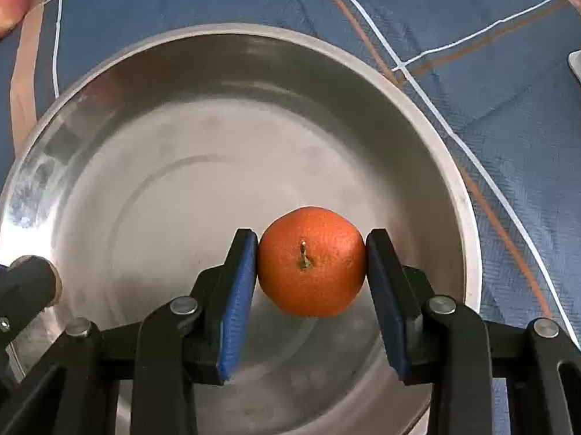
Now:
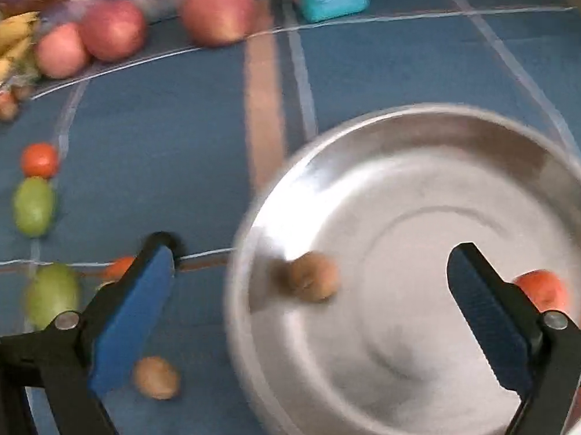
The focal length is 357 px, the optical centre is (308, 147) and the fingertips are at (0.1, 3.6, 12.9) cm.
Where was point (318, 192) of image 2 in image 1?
[59, 180]
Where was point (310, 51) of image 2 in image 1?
[69, 13]
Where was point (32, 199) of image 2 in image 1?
out of view
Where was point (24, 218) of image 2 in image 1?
out of view
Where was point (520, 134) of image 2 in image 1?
[288, 41]
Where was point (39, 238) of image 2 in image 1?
out of view
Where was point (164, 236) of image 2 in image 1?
out of view
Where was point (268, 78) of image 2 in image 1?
[30, 59]
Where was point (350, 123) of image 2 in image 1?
[67, 94]
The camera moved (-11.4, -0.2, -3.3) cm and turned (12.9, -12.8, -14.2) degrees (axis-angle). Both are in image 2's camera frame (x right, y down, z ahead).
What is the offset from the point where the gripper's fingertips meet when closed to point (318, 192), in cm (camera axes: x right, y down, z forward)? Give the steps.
In image 1: (59, 180)
Lens distortion: too large to triangulate
Depth by eye ≈ 22.4 cm
Right of the camera = (x - centre x) × depth / focal length = (318 - 308) × 22.4 / 357 = 0.6 cm
Down from the camera = (y - centre y) × depth / focal length = (192 - 147) × 22.4 / 357 = 2.8 cm
Offset = (right, down, depth) - fingertips = (0.6, 2.8, 22.4) - (0.1, 3.6, 12.9) = (0.5, -0.8, 9.5) cm
Between the fingers? no
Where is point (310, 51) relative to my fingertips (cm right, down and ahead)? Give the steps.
In image 1: (69, 13)
Lens distortion: too large to triangulate
Depth by eye ≈ 32.5 cm
Right of the camera ≈ 0.2 cm
Down from the camera ≈ -8.9 cm
Offset = (right, down, depth) - fingertips = (0.2, -8.9, 32.5) - (0.1, 3.6, 12.9) = (0.1, -12.5, 19.6) cm
Between the fingers? no
